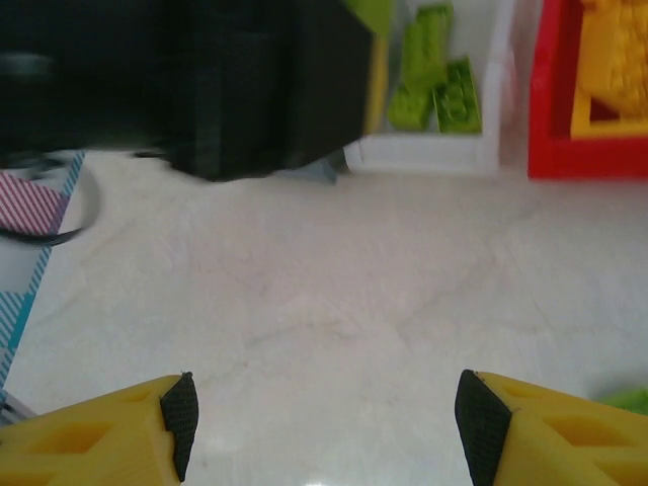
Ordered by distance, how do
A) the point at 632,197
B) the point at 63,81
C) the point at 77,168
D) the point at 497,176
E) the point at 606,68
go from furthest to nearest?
1. the point at 77,168
2. the point at 497,176
3. the point at 632,197
4. the point at 606,68
5. the point at 63,81

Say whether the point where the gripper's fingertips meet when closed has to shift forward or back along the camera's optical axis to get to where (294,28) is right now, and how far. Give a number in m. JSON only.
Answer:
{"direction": "forward", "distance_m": 0.026}

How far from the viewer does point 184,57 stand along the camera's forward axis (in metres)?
0.107

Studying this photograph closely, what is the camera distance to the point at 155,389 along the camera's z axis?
0.080 meters

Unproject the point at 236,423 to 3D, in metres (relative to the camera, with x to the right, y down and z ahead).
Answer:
(-0.076, 0.164, 0.362)

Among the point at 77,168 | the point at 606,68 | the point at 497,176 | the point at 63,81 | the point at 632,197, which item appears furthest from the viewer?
the point at 77,168

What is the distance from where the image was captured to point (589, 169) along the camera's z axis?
9.63 inches

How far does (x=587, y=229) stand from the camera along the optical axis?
266mm

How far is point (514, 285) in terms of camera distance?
0.279 m

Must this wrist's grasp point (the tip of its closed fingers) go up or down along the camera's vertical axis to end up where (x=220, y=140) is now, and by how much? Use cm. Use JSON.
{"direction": "up", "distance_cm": 6.3}

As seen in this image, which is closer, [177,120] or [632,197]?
[177,120]

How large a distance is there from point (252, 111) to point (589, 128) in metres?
0.238

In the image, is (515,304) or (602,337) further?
(515,304)

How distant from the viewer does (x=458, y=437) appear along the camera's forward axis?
272 mm

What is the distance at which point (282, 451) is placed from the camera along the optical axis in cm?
33.3

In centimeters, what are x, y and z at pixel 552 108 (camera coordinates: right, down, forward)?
(14.2, -8.3, 24.1)

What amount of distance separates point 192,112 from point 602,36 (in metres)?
0.270

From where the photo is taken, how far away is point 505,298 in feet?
0.918

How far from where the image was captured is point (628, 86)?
23.4 cm

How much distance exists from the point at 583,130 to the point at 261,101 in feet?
0.761

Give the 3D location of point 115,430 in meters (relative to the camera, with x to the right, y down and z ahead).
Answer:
(-0.034, 0.031, 0.065)

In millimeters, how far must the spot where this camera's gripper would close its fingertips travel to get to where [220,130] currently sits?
71

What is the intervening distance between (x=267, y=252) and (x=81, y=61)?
30.6 centimetres

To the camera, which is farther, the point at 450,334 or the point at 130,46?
the point at 450,334

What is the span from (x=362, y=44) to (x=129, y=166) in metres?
0.512

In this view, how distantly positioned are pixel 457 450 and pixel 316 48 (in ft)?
0.876

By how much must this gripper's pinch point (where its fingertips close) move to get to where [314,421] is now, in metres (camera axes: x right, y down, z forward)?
(-0.006, 0.111, 0.233)
